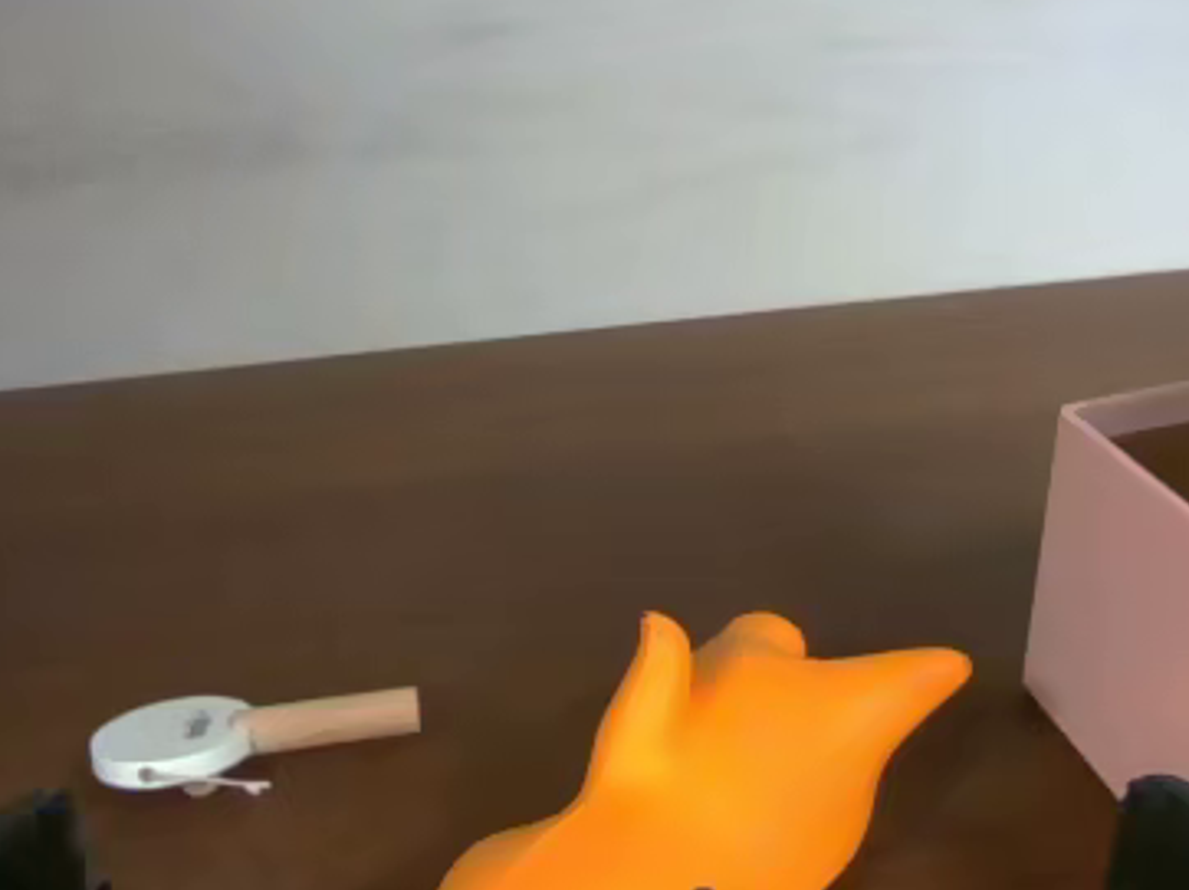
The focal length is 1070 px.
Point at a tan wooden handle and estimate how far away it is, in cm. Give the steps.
Pixel: (359, 717)
Endpoints: (249, 731), (418, 709)
Size in pixels = √((418 − 249)² + (731 − 709)²) = 170 px
True size ≈ 5.3 cm
Depth = focal length × true size ÷ size in pixels = 1070 × 5.3 ÷ 170 = 33.4 cm
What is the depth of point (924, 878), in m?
0.284
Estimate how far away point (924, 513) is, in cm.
42.9
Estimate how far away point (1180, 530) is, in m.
0.249
